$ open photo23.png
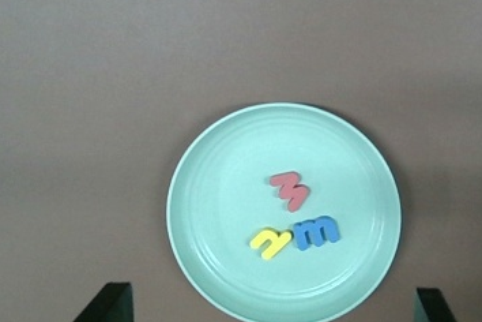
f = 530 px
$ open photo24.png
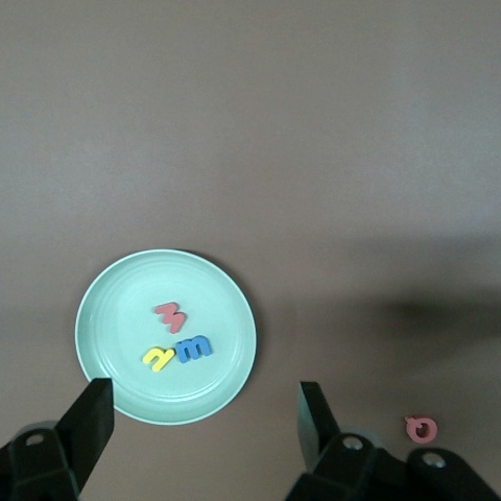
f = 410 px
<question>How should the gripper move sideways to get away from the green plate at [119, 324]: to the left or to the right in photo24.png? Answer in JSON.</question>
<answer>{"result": "right"}</answer>
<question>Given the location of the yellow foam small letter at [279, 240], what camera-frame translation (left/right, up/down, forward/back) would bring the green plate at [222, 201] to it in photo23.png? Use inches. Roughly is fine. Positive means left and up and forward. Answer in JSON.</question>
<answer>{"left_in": -2, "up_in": -1, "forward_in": 0}</answer>
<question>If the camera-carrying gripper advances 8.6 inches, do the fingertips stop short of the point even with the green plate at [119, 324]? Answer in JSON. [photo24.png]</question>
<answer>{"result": true}</answer>
